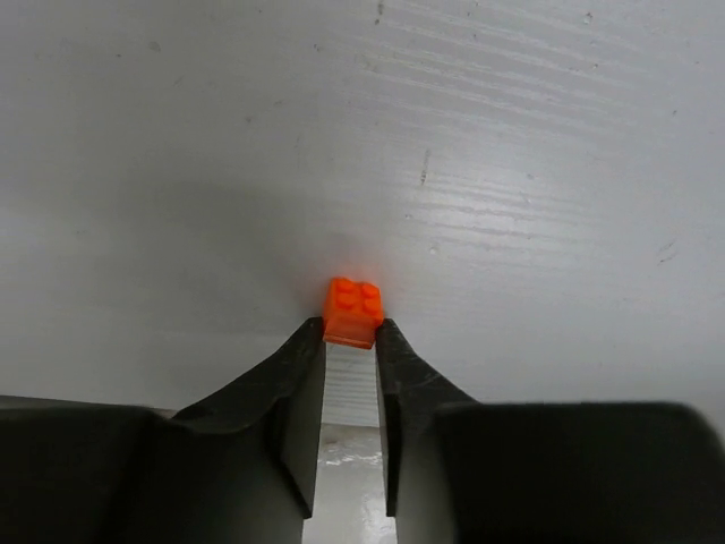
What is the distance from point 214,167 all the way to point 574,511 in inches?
4.46

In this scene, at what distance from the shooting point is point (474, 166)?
12.3cm

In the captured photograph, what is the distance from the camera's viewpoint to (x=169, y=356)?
0.152m

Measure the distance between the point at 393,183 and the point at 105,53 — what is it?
0.076m

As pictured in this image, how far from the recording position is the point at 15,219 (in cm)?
12.2

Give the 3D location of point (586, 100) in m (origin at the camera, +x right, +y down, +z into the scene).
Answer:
(0.058, -0.047, 0.115)

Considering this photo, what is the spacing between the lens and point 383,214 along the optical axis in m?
0.129

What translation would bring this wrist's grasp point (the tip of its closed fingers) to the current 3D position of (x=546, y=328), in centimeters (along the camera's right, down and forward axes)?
(7.0, 0.1, 0.8)

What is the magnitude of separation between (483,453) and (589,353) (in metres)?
0.155

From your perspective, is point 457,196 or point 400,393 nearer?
point 400,393

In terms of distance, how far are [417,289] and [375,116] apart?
0.186 feet

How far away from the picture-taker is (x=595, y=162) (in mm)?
125

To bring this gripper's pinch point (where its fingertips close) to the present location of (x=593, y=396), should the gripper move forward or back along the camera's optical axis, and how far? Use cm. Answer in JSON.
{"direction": "forward", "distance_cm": 3.0}

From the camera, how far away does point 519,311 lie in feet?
0.499

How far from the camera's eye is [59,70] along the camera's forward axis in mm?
103

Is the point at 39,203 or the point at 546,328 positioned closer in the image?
the point at 39,203

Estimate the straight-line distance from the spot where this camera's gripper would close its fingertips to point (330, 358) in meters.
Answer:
0.017

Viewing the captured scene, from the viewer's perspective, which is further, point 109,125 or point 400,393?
point 109,125

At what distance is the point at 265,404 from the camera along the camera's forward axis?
77mm

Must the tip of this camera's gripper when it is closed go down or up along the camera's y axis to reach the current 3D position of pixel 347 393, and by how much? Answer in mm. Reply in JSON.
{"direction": "down", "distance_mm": 28}

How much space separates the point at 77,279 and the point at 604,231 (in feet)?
0.533

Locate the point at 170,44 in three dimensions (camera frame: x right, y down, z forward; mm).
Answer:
(-45, -54, 102)

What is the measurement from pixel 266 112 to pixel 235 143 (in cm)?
1.2

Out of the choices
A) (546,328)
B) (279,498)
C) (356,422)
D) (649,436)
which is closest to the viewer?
(649,436)

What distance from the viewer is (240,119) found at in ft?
0.367

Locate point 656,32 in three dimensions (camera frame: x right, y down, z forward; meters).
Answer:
(0.071, -0.060, 0.107)

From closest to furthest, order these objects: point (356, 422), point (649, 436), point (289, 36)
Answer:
1. point (649, 436)
2. point (289, 36)
3. point (356, 422)
